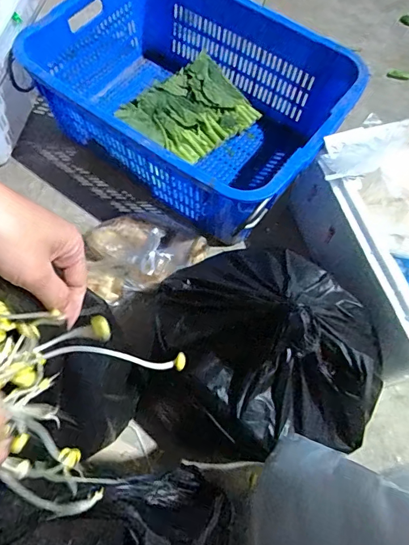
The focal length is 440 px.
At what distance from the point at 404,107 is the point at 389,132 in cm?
40.2

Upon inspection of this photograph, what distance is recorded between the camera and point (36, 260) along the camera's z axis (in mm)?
293

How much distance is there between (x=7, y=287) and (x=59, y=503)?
176 mm

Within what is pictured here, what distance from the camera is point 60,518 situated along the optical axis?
343 mm

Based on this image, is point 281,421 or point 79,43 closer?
point 281,421

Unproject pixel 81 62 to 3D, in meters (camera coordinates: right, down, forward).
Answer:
(-0.289, -0.495, 0.990)

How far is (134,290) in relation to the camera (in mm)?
804

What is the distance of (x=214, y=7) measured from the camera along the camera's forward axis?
90.1 cm

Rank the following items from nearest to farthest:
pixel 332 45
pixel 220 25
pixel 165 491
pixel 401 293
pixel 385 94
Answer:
1. pixel 165 491
2. pixel 401 293
3. pixel 332 45
4. pixel 220 25
5. pixel 385 94

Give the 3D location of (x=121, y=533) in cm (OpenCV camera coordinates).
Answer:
(-6.4, 20.0, 34.6)

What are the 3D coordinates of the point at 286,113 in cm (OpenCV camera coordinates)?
(18.8, -36.7, 99.4)

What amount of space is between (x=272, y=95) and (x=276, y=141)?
0.338 ft

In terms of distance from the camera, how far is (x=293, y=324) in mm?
560

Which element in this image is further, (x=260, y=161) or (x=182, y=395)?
(x=260, y=161)

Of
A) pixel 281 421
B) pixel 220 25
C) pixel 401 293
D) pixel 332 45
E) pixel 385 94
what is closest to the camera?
pixel 281 421

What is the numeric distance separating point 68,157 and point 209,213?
0.386m

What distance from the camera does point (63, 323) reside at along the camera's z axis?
354 millimetres

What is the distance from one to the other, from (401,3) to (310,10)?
0.820ft

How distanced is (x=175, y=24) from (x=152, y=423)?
34.14 inches

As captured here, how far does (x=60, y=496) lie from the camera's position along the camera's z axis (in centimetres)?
35.4

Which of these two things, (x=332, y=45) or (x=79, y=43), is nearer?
(x=332, y=45)

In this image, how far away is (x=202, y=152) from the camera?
3.069ft

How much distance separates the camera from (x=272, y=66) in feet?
3.033
